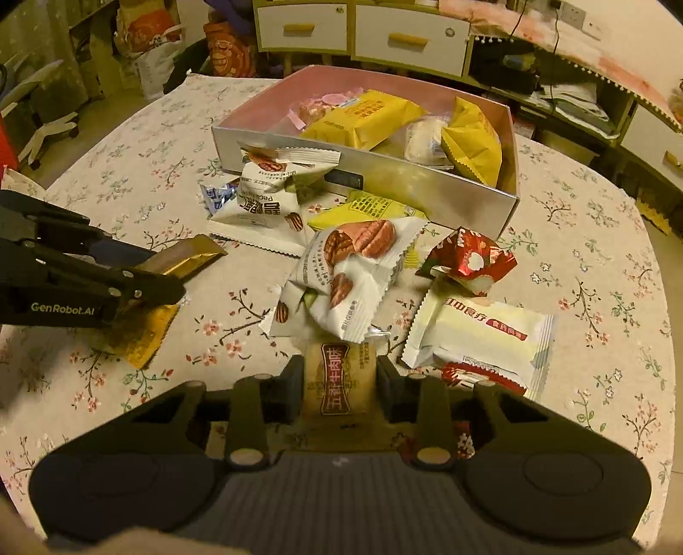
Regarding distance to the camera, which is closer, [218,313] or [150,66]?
[218,313]

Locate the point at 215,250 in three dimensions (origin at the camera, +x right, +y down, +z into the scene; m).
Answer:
(-0.085, -0.027, 0.207)

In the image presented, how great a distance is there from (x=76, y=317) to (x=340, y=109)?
259 mm

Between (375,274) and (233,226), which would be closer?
(375,274)

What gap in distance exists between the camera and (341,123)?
24.4 cm

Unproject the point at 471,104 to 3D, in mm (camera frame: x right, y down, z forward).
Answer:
(131, -184, 255)

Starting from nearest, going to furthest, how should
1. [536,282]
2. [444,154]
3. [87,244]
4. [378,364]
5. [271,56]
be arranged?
[378,364]
[87,244]
[536,282]
[444,154]
[271,56]

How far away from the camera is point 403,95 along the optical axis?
32.6 centimetres

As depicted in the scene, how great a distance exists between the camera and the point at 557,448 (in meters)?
0.049

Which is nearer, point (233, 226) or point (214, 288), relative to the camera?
point (214, 288)

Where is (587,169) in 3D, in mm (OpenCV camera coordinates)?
(333, -163, 306)

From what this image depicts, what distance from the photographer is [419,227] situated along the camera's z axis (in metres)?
0.151

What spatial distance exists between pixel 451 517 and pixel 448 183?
201mm

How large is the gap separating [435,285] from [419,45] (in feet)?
3.168

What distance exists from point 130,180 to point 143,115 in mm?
215

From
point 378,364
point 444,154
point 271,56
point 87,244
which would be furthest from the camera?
point 271,56

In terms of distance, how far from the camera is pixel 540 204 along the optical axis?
0.831 ft

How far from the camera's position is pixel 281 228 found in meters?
0.212

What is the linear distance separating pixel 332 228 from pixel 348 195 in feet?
0.339

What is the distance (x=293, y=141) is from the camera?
0.215m

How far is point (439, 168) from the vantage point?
0.241 metres

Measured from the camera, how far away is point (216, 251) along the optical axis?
0.207 m

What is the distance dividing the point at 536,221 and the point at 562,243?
0.031 metres
